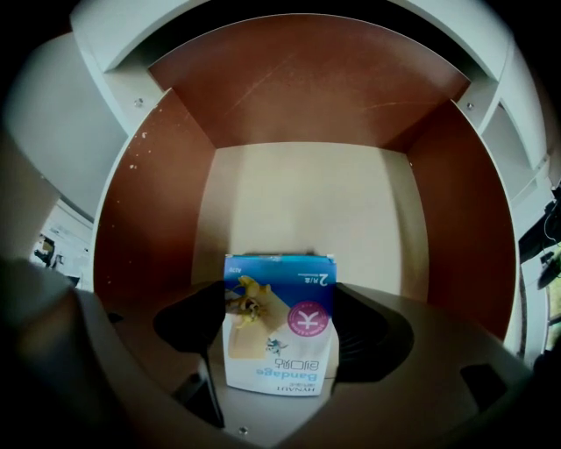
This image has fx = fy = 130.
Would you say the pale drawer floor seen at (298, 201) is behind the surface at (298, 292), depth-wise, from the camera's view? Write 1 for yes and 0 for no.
1
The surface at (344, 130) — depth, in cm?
Close to 12.8cm.
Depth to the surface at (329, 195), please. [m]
It's about 0.134m away.
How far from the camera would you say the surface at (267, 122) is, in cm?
Maybe 13.0cm.
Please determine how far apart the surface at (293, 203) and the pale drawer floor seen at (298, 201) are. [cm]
The distance is about 0.6cm.
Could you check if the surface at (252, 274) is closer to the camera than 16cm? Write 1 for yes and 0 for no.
1
